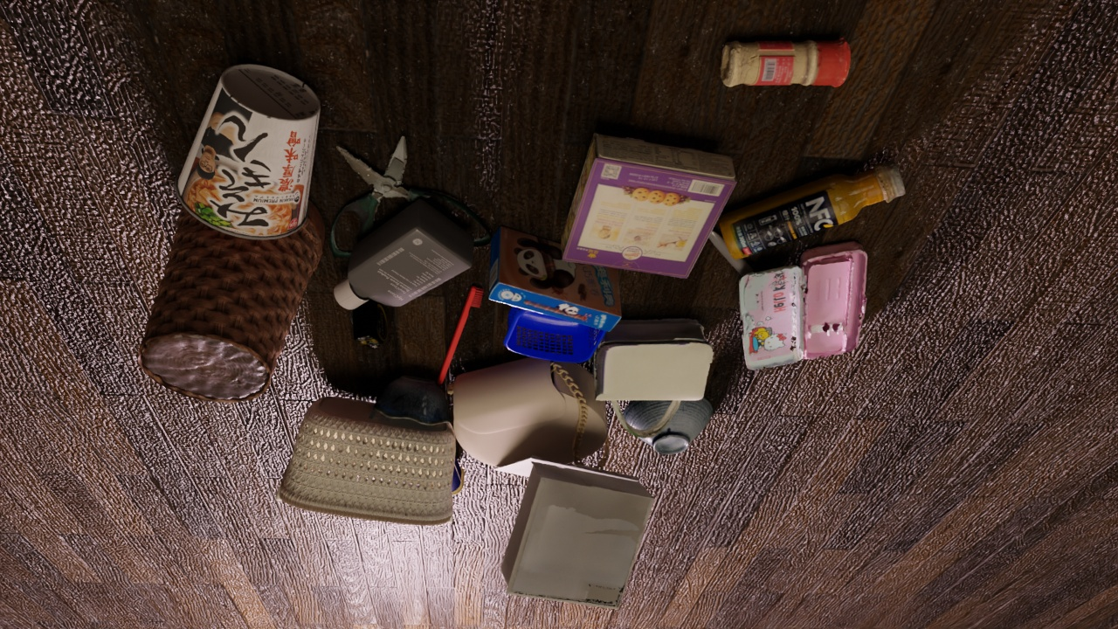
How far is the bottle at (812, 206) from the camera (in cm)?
85.5
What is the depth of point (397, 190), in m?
0.872
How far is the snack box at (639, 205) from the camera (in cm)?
82.5
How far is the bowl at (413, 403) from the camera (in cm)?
111.2
